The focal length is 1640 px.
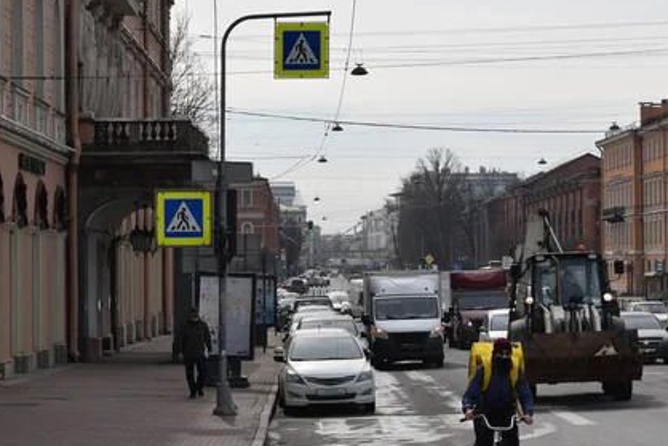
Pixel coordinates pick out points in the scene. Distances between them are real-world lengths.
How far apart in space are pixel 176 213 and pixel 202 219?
415 mm

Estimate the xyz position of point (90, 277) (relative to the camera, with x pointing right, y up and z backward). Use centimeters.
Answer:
(-624, -139, -4202)

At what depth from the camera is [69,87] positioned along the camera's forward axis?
38362mm

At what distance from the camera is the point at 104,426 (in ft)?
74.5

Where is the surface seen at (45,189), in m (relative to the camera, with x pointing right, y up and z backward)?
(-6.32, 0.74, -35.97)

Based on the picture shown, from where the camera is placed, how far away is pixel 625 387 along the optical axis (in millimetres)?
28600

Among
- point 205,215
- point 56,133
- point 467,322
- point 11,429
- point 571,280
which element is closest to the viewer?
point 11,429

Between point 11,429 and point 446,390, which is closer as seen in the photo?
point 11,429

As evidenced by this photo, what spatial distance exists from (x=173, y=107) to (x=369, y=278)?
20603mm

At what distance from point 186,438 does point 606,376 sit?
9496mm

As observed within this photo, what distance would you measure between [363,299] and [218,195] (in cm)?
3061

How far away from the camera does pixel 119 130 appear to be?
131 feet

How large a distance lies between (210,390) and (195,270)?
317 cm

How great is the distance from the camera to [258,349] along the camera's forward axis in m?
56.1

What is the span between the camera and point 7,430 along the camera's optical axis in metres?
21.4

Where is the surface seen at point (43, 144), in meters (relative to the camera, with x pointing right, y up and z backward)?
(-6.16, 1.66, -34.85)

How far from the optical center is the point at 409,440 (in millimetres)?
22077

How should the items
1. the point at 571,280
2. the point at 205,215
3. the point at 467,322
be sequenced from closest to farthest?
the point at 205,215, the point at 571,280, the point at 467,322

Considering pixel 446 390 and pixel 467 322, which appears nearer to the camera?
pixel 446 390

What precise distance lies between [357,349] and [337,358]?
64cm

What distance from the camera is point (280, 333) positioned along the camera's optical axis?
73.8m

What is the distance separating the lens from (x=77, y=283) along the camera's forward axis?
39860 mm

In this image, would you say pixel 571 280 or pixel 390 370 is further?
pixel 390 370
